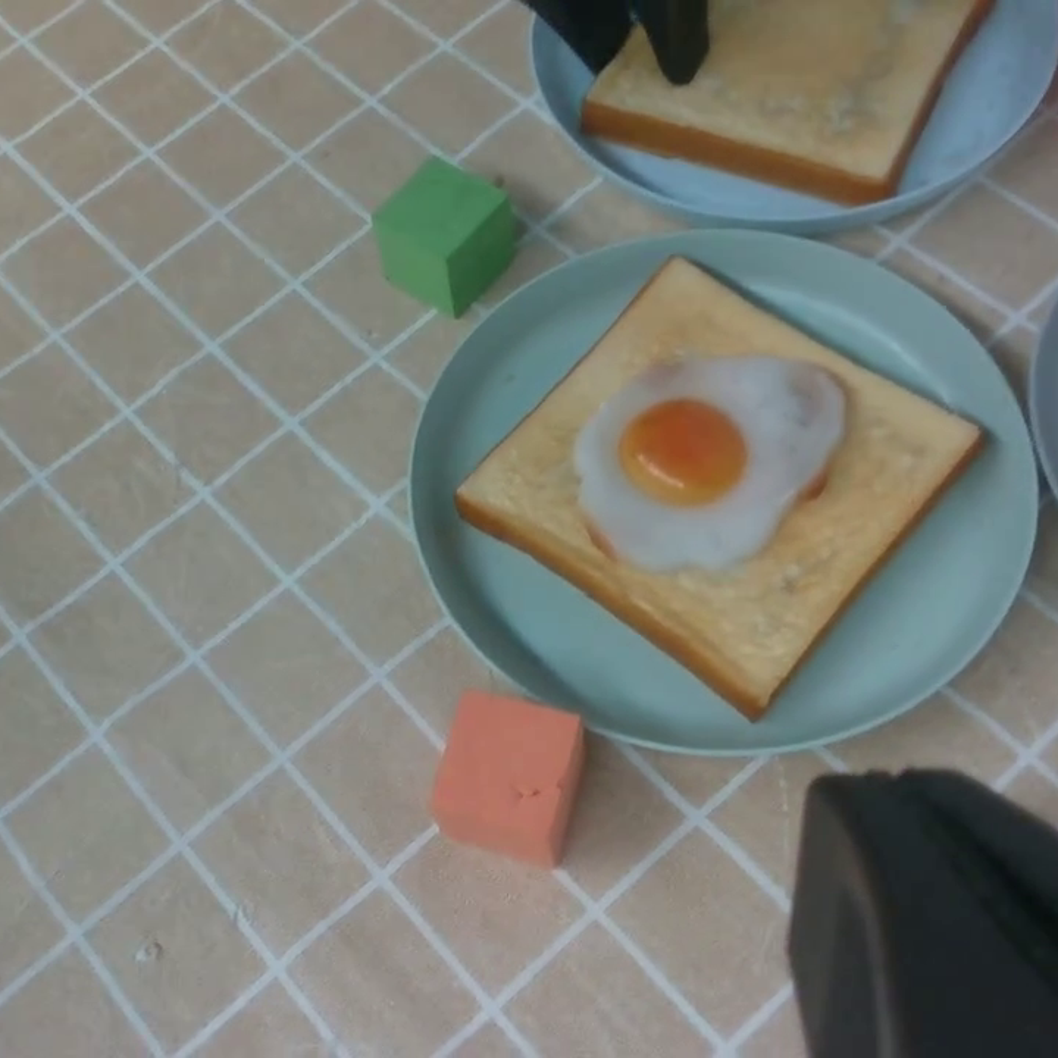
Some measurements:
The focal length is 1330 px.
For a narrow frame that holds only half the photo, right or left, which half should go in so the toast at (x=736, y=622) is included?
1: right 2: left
1
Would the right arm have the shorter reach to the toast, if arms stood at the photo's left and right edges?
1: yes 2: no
1
